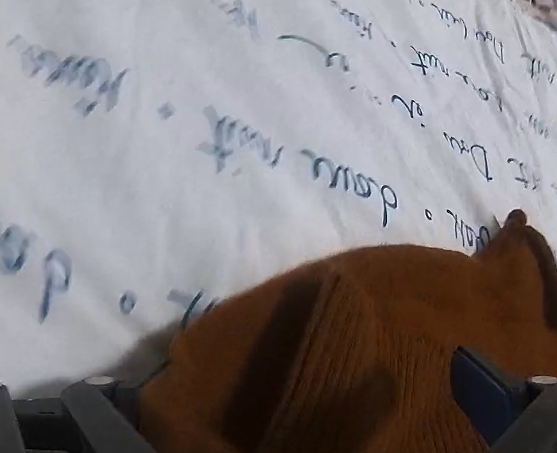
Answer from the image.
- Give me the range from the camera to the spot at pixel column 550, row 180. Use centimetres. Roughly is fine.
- 34 centimetres
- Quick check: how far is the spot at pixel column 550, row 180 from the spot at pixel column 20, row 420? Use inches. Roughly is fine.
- 14 inches
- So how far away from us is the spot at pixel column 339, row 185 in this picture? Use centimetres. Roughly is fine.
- 21 centimetres
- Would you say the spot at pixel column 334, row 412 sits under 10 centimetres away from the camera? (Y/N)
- N
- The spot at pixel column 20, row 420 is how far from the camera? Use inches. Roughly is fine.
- 3 inches
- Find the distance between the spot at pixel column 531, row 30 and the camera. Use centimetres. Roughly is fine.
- 40 centimetres
